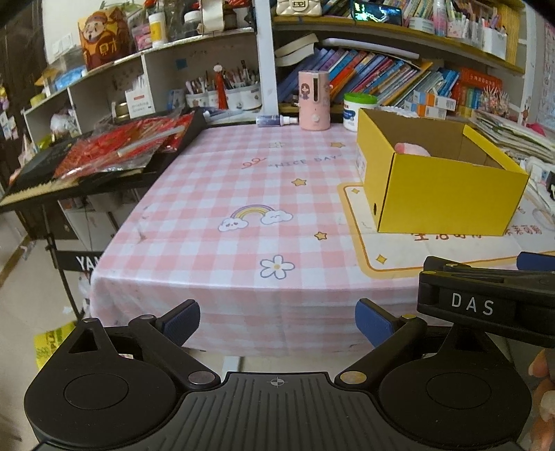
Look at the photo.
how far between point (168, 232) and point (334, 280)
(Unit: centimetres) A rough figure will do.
25 cm.

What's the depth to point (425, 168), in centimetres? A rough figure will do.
27 cm.

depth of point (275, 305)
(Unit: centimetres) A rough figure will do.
30 cm.

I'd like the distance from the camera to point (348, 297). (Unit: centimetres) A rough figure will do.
29 cm.

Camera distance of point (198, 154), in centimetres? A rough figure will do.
59 cm.

